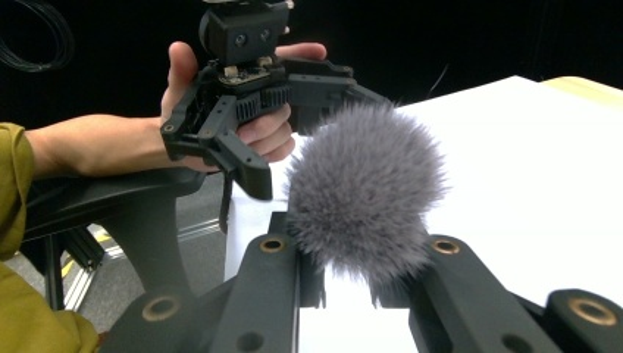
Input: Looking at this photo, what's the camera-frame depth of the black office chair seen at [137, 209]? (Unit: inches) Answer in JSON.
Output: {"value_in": 15.2}
